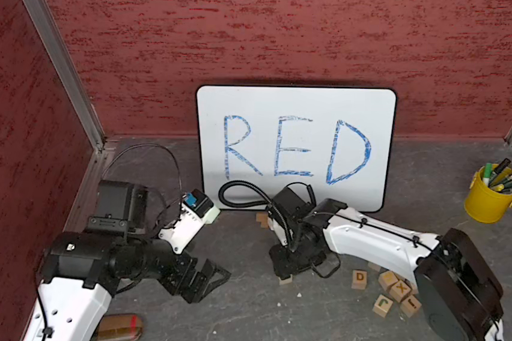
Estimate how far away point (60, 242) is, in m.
0.493
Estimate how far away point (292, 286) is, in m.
0.953
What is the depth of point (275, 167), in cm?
96.8
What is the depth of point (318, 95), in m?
0.897
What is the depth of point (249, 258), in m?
1.005
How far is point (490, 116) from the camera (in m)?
1.205
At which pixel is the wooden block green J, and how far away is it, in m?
(383, 303), 0.900 m
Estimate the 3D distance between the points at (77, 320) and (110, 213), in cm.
14.6
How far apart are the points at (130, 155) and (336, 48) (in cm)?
62.3
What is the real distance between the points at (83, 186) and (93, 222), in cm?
70.9
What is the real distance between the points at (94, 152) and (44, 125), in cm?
26.3
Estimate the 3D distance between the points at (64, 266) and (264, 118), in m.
0.528
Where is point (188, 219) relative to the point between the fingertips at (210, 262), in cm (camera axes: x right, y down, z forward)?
-1.6, -8.0, -8.7
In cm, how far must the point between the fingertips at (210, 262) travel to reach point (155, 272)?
13.2
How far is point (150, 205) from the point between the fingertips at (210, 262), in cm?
16.9
